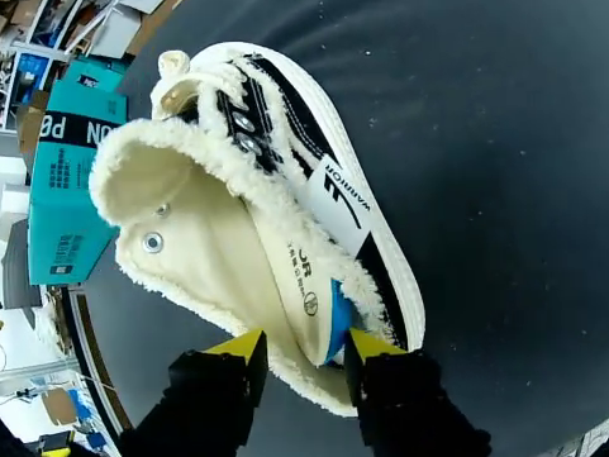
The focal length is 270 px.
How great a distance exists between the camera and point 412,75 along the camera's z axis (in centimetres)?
13.5

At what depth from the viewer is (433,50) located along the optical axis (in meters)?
0.126

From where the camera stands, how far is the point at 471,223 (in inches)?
4.79

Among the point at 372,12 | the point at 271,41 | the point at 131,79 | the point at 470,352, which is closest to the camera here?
the point at 470,352

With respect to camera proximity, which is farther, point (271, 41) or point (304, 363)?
point (271, 41)

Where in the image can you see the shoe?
(247, 210)

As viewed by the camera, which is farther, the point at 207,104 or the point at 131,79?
the point at 131,79

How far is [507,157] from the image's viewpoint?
11.0cm

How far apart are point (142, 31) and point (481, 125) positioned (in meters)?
1.603

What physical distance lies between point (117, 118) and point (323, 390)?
1.445 ft

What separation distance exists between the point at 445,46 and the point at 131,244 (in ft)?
0.680

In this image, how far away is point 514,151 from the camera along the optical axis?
0.108 metres

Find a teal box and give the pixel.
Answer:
[70, 176]

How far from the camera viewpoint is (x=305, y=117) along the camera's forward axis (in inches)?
5.15

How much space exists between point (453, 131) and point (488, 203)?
4.4 cm

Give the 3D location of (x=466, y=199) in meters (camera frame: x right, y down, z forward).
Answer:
(0.087, -0.015, 0.123)

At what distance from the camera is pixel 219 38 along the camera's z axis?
0.736 ft

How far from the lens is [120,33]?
2.839 ft

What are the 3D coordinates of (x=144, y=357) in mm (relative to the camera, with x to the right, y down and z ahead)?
(-222, 181, 291)
